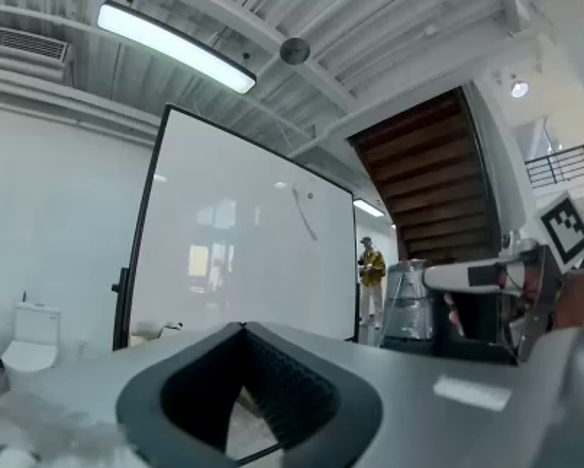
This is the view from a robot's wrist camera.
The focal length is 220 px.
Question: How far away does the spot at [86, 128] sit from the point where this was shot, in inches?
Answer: I'd estimate 56.1 in.

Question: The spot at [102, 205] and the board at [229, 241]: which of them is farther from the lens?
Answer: the spot at [102, 205]

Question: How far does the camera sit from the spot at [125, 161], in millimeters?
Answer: Roughly 1736 mm from the viewpoint.

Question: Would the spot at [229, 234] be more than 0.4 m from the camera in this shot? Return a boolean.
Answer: True

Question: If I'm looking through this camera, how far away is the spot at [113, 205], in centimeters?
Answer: The spot at [113, 205] sits about 164.9 cm away.

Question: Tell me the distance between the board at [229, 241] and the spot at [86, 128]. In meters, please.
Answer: Roughly 2.252 m.

